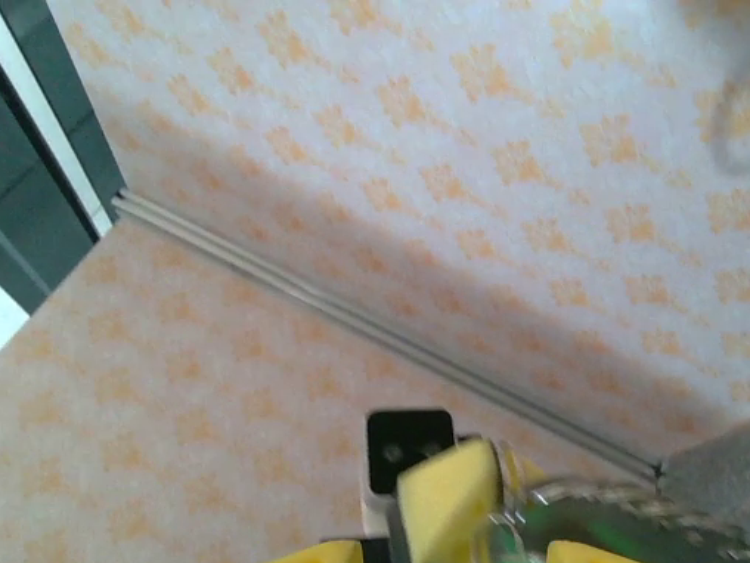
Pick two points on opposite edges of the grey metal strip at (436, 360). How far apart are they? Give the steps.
Real size ≈ 94.8 cm
Endpoints: (119, 196), (653, 472)
Size in pixels = √((653 − 119)² + (472 − 196)²) = 601 px
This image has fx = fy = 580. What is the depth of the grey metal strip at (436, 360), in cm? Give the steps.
Distance from the camera = focal length × real size / size in pixels = 580 × 94.8 / 601 = 91.5 cm
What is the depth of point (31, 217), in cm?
260.4
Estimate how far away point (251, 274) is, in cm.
90.0
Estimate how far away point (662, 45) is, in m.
0.40
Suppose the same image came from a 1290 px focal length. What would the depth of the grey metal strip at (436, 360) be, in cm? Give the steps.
Distance from the camera = focal length × real size / size in pixels = 1290 × 94.8 / 601 = 203.5 cm
